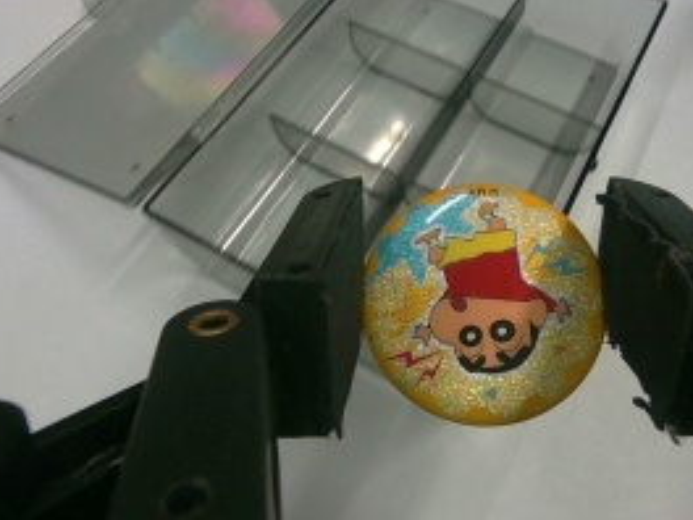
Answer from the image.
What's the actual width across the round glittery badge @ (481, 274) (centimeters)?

roughly 3.7 cm

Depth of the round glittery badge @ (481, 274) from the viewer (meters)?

That's 0.091 m.

